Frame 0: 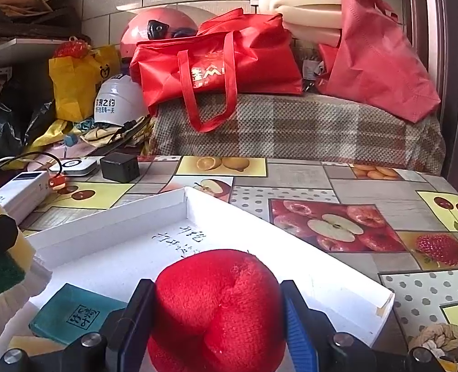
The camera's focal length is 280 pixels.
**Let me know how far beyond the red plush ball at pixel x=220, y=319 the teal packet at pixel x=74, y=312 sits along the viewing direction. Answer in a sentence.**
Depth-wise, the teal packet at pixel x=74, y=312 exceeds the red plush ball at pixel x=220, y=319 by 0.055 m.

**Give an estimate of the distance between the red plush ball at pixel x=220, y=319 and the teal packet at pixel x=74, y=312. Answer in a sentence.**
The direct distance between the red plush ball at pixel x=220, y=319 and the teal packet at pixel x=74, y=312 works out to 0.116 m.

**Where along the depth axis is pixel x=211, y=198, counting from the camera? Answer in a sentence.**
The camera is separated from pixel x=211, y=198 by 0.292 m.

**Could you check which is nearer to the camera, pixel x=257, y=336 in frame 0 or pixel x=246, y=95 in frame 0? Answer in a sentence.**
Of pixel x=257, y=336 in frame 0 and pixel x=246, y=95 in frame 0, the lower depth value goes to pixel x=257, y=336 in frame 0.

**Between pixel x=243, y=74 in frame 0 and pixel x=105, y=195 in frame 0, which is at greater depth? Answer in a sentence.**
Of the pair pixel x=243, y=74 in frame 0 and pixel x=105, y=195 in frame 0, the one farther out is pixel x=243, y=74 in frame 0.

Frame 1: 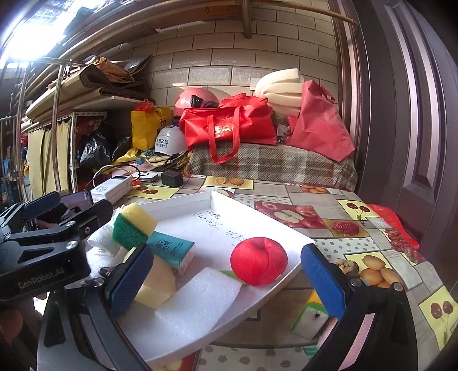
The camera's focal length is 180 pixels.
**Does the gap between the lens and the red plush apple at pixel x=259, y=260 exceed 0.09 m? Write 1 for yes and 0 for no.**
1

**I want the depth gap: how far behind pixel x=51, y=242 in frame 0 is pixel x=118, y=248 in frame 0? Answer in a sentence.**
The offset in depth of pixel x=118, y=248 in frame 0 relative to pixel x=51, y=242 in frame 0 is 0.043 m.

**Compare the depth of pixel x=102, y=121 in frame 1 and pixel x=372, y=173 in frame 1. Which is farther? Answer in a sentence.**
Of pixel x=102, y=121 in frame 1 and pixel x=372, y=173 in frame 1, the more remote from the camera is pixel x=102, y=121 in frame 1.

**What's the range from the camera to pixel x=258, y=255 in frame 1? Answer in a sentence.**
The distance from the camera to pixel x=258, y=255 in frame 1 is 0.178 m.

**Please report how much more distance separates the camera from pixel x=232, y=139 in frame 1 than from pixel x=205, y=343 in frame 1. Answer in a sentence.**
Relative to pixel x=205, y=343 in frame 1, pixel x=232, y=139 in frame 1 is further back by 0.551 m.

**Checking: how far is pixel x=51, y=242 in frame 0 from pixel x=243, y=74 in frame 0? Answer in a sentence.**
The Euclidean distance from pixel x=51, y=242 in frame 0 to pixel x=243, y=74 in frame 0 measures 0.497 m.

